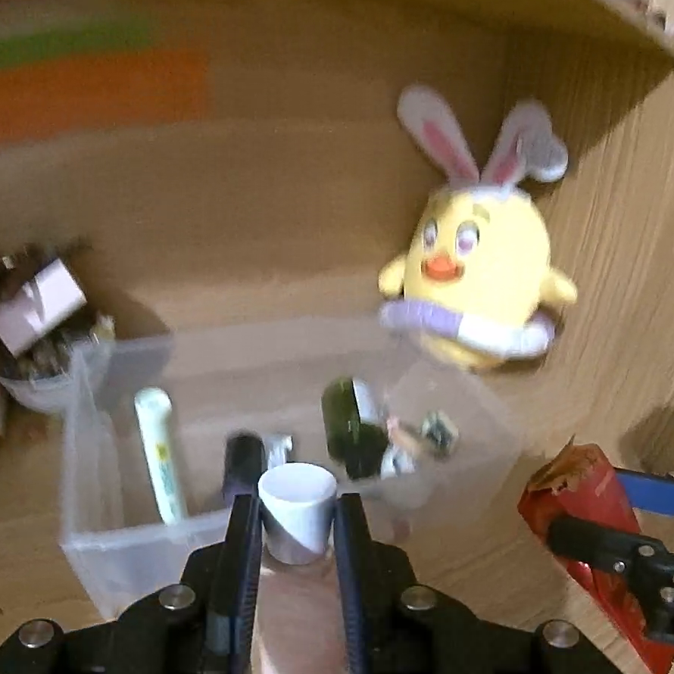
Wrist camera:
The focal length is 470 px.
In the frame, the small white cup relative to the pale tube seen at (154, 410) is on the right.
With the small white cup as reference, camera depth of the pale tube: farther.
